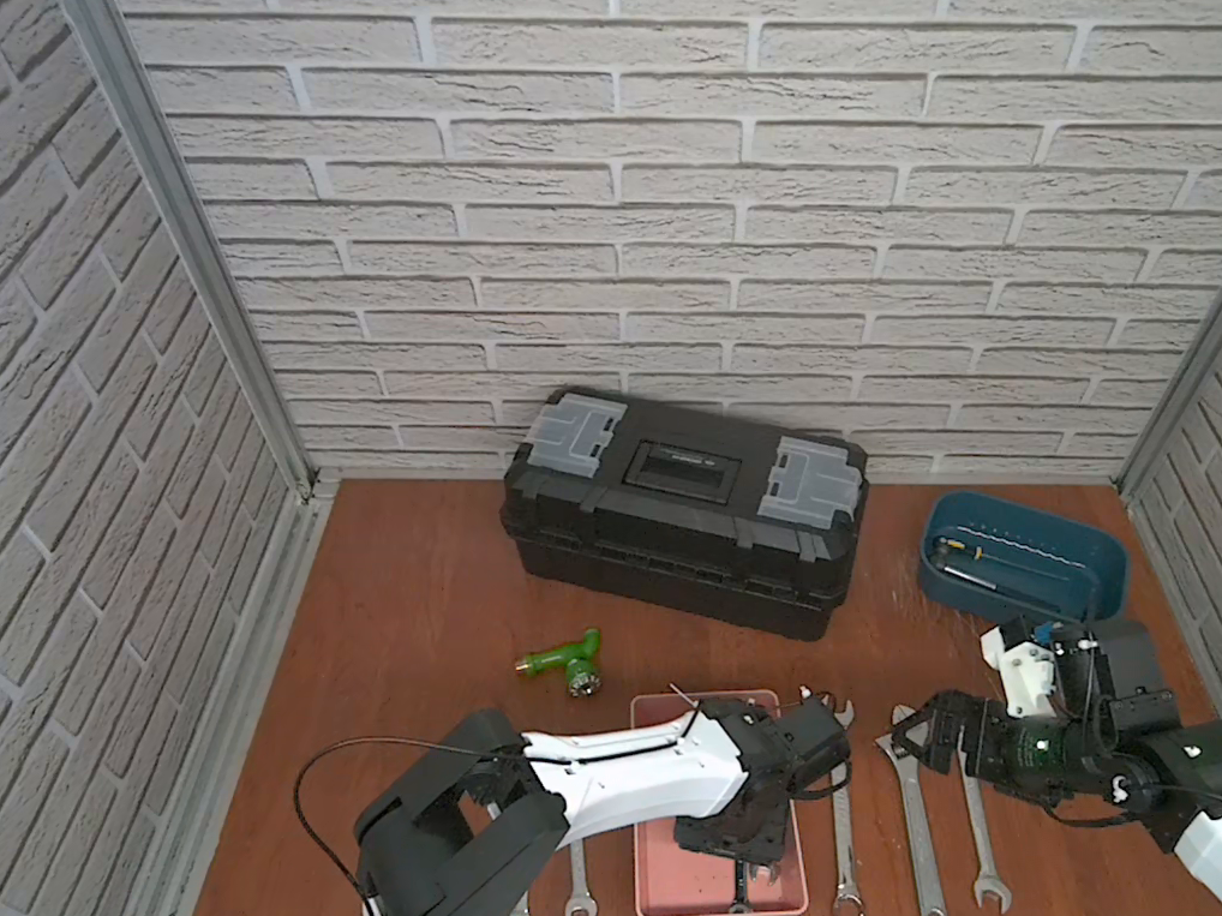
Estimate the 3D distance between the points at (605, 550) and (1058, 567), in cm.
59.5
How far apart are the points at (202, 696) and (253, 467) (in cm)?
30.9
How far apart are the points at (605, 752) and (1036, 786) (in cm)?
35.3
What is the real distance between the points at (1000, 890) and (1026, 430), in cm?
63.4
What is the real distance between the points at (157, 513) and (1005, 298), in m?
0.994
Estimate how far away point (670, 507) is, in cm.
97.1
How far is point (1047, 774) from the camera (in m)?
0.657
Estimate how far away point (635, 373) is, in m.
1.140
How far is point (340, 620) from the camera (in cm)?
108.3
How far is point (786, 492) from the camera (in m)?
0.975
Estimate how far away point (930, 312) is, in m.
1.065
